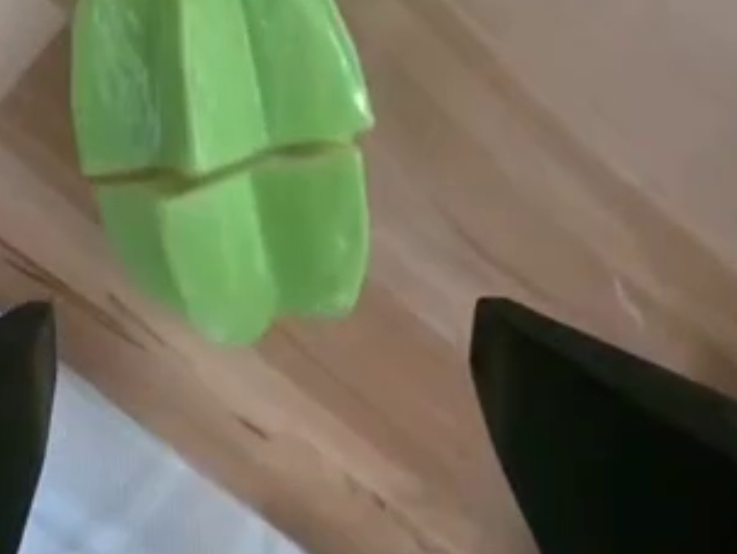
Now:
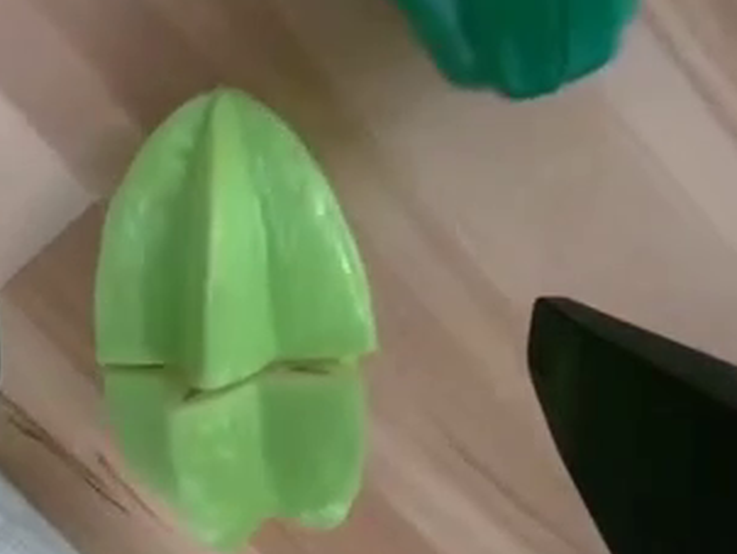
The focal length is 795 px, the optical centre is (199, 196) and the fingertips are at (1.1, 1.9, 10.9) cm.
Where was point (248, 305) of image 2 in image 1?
[231, 90]
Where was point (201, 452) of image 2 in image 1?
[197, 247]
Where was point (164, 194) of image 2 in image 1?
out of view
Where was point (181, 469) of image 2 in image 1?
[179, 268]
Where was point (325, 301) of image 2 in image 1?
[314, 79]
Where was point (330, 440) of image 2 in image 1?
[332, 224]
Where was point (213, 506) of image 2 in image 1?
[216, 305]
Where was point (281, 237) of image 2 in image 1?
[261, 15]
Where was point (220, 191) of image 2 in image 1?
out of view
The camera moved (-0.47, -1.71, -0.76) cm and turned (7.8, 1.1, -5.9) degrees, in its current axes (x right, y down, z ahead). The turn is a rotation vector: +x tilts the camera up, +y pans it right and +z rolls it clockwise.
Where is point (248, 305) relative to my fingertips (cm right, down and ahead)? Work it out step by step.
In image 1: (231, 90)
Lens distortion: small
With the camera's turn undone = (231, 90) rotated by (-7.8, -1.1, 5.9) degrees = (221, 202)
Parallax in y = 202 − 305 = -103 px
Pixels from centre = 202 − 196 = 6 px
Depth = (focal length × move down − pixels from centre × move ahead) / parallax = (795 × (-1.71) − 6 × (-0.76)) / (-103) = (-1359.45 − (-4.56)) / (-103) = -1354.89 / (-103) = 13.2 cm
Right of the camera = (x − centre x) × depth / focal length = (248 − 199) × 13.2 / 795 = 0.8 cm
Down from the camera = (y − centre y) × depth / focal length = (305 − 196) × 13.2 / 795 = 1.8 cm
Offset = (right, down, depth) − fingertips = (0.8, 1.8, 13.2) − (1.1, 1.9, 10.9) = (-0.3, -0.1, 2.3) cm
If I closed now, would that point be between the fingertips? no
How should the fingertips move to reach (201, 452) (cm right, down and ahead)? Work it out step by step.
In image 1: (197, 247)
Lens distortion: small
With the camera's turn undone = (197, 247) rotated by (-7.8, -1.1, 5.9) degrees = (171, 356)
Parallax in y = 356 − 452 = -96 px
Pixels from centre = 356 − 196 = 160 px
Depth = (focal length × move down − pixels from centre × move ahead) / parallax = (795 × (-1.71) − 160 × (-0.76)) / (-96) = (-1359.45 − (-121.6)) / (-96) = -1237.85 / (-96) = 12.9 cm
Right of the camera = (x − centre x) × depth / focal length = (201 − 199) × 12.9 / 795 = 0.0 cm
Down from the camera = (y − centre y) × depth / focal length = (452 − 196) × 12.9 / 795 = 4.2 cm
Offset = (right, down, depth) − fingertips = (0.0, 4.2, 12.9) − (1.1, 1.9, 10.9) = (-1.1, 2.3, 2.0) cm
If I closed now, would that point be between the fingertips? no
